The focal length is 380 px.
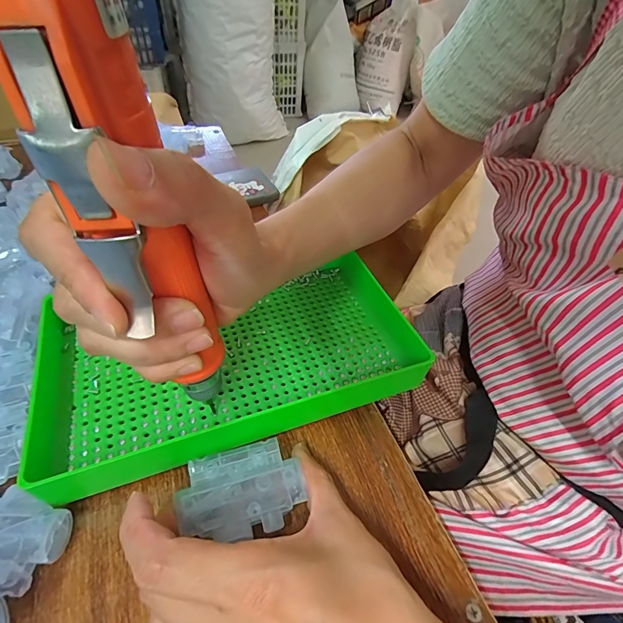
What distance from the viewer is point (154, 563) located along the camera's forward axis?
146 millimetres

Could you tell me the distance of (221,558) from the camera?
15.2 centimetres

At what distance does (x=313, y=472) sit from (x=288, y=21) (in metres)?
2.386

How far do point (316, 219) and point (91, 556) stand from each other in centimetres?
22.4

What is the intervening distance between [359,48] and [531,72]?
96.69 inches

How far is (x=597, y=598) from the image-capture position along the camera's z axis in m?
0.270

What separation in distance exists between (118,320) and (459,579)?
214 mm

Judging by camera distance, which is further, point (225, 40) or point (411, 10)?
point (411, 10)

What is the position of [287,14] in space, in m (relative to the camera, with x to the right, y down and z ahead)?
(-0.125, -1.517, 1.950)

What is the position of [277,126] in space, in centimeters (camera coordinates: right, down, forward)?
(-19.1, -103.3, 213.8)

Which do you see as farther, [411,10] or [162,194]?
[411,10]

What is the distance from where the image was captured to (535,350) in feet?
0.927

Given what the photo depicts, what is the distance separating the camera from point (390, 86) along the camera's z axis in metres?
2.223

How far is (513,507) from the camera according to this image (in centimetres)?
28.7

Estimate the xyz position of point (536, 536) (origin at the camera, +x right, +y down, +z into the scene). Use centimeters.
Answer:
(16.0, 16.0, 27.2)

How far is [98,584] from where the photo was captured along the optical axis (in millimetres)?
194

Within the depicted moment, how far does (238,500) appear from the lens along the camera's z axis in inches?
7.94

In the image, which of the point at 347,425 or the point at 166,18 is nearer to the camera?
the point at 347,425

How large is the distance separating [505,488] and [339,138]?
0.420 meters

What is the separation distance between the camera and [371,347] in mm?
298

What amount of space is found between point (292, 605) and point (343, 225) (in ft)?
0.662

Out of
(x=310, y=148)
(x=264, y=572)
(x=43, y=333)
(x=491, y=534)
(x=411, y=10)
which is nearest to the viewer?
(x=264, y=572)

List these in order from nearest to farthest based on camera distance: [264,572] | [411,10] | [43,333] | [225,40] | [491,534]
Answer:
[264,572] → [43,333] → [491,534] → [225,40] → [411,10]
